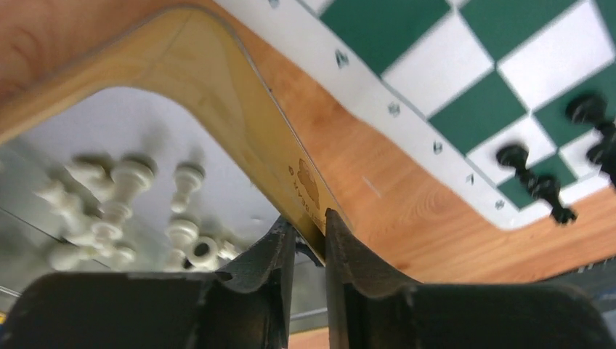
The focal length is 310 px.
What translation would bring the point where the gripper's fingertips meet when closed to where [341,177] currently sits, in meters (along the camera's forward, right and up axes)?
(0.035, 0.017, 0.018)

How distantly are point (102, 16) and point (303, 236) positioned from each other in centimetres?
11.4

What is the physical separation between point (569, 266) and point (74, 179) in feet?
1.233

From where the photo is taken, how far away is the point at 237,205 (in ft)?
0.628

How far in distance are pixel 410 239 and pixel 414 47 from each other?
5.76 inches

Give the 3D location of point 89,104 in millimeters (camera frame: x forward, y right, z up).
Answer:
(143, -103, 34)

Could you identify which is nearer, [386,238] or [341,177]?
[341,177]

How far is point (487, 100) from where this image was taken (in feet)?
0.489

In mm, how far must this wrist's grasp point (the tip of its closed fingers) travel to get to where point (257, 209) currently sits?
57

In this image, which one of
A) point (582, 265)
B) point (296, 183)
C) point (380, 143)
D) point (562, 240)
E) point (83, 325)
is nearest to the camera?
point (83, 325)

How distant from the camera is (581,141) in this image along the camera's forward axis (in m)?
0.169

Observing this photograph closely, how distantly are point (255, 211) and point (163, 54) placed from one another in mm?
114

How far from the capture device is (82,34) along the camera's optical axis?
12.4 centimetres

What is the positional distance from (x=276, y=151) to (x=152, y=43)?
5.7 cm

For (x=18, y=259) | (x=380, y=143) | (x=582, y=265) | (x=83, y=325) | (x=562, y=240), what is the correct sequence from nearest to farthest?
(x=83, y=325)
(x=380, y=143)
(x=18, y=259)
(x=562, y=240)
(x=582, y=265)

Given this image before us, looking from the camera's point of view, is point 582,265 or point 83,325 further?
point 582,265

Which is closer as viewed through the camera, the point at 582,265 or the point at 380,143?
the point at 380,143

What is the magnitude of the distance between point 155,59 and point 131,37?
0.075 ft

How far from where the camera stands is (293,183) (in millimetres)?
133

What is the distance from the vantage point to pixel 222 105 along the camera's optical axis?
106mm

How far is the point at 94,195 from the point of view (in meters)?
0.181

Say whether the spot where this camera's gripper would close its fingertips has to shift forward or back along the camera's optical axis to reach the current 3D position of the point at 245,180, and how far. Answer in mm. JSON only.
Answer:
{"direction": "forward", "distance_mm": 29}

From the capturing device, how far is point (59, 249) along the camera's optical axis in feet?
0.655

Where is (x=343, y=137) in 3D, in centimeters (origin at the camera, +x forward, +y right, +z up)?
(16.4, 1.5, 2.1)

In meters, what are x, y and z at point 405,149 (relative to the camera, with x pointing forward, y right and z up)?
(0.169, 0.049, 0.015)

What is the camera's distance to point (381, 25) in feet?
0.405

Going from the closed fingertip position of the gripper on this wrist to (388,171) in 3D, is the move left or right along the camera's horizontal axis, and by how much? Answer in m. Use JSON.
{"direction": "right", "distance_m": 0.045}
